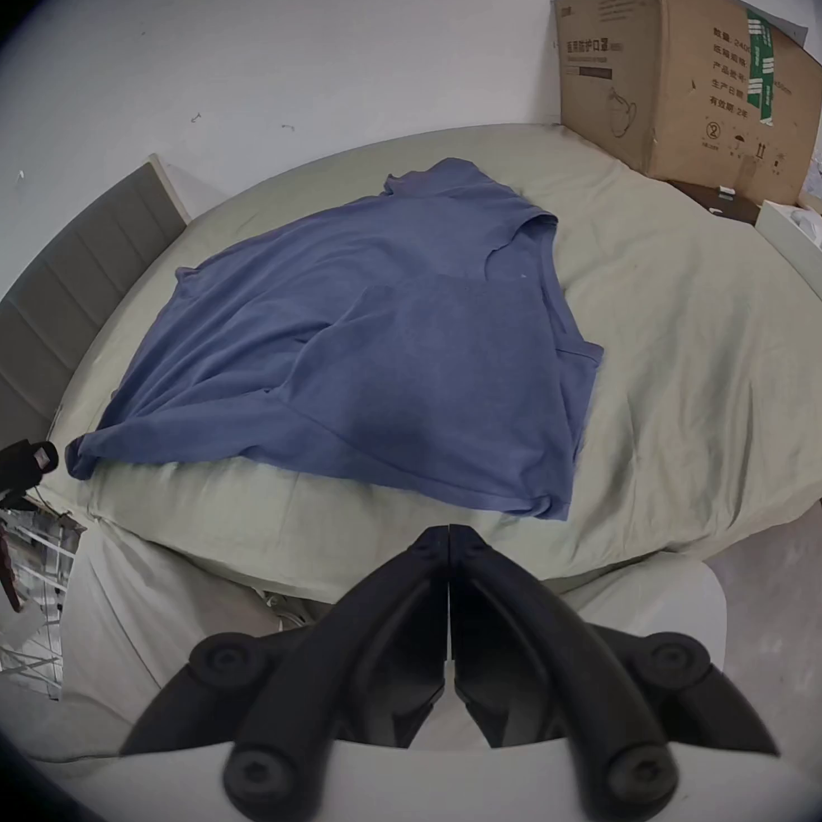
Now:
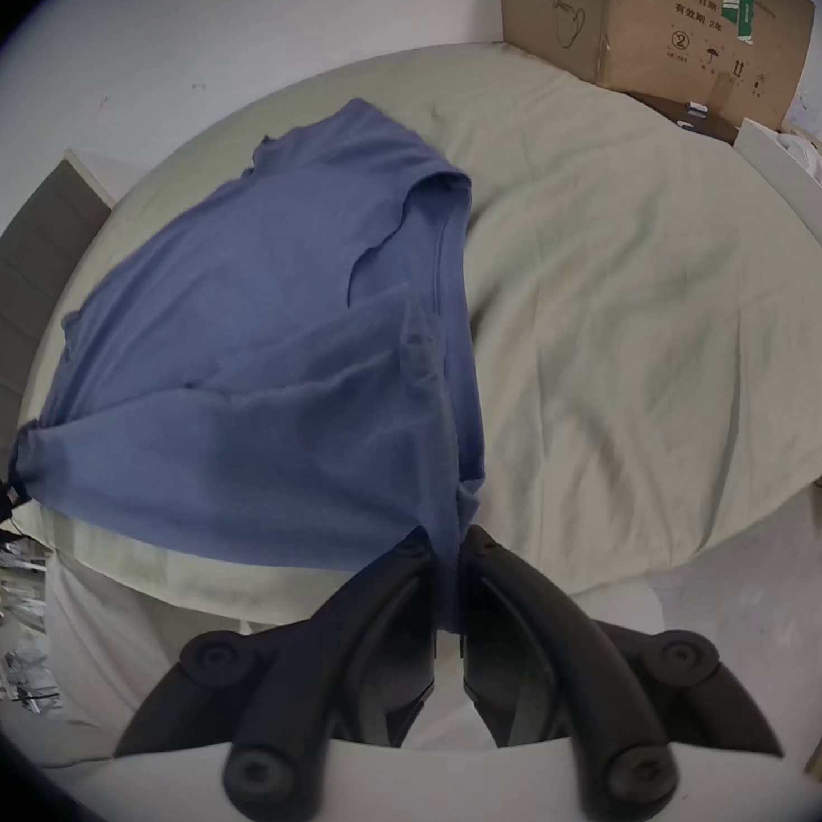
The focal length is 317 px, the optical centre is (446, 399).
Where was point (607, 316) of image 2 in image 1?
[660, 360]
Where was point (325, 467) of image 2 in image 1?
[471, 446]
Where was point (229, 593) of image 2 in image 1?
[355, 555]
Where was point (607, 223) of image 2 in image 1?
[657, 296]
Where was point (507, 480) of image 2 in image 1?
[602, 460]
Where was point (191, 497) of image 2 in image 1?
[331, 468]
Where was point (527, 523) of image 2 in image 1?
[617, 489]
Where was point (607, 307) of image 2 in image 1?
[659, 354]
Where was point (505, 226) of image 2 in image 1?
[588, 295]
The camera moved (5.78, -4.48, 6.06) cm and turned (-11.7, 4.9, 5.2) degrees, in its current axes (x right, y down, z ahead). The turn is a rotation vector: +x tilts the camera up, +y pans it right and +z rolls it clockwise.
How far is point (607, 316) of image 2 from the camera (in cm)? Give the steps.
In image 1: (660, 360)
Lens distortion: too large to triangulate
Depth ≈ 15.7 cm
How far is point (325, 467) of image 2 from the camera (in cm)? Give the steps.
In image 1: (471, 446)
Lens distortion: small
Corrected for the turn = (471, 446) rotated by (11.7, -4.9, -5.2) degrees = (445, 380)
Parallax in x = 445 − 325 = 120 px
Pixels from centre = 445 − 446 = -1 px
Depth = (focal length × move right − pixels from centre × move ahead) ÷ parallax = (317 × 5.78 − (-1) × 6.06) ÷ 120 = (1832.26 − (-6.06)) ÷ 120 = 1838.32 ÷ 120 = 15.3 cm
